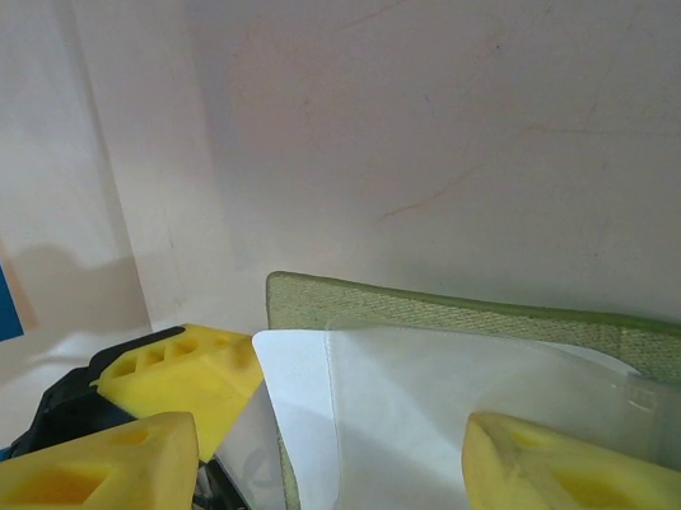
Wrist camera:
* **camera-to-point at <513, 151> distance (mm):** 92
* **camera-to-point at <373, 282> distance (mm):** 143
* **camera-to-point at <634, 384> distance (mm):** 79
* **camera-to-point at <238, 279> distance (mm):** 250
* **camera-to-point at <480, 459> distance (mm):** 87
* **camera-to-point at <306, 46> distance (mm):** 141
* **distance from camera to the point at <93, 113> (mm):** 537
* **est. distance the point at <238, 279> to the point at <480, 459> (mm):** 181
